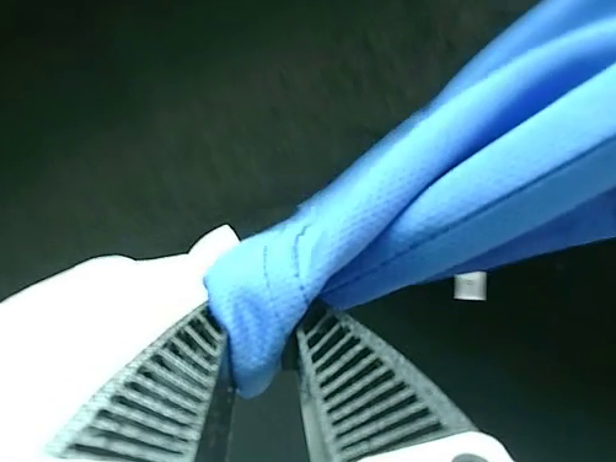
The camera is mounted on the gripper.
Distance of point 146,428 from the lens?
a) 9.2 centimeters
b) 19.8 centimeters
a) 9.2 centimeters
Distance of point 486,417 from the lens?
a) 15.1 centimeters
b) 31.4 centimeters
b) 31.4 centimeters
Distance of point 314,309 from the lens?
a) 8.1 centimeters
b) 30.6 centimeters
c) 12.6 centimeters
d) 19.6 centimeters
c) 12.6 centimeters
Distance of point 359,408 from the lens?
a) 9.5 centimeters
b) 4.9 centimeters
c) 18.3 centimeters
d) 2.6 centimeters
a) 9.5 centimeters
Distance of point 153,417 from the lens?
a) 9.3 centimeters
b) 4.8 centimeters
a) 9.3 centimeters
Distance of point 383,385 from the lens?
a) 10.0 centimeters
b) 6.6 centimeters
a) 10.0 centimeters
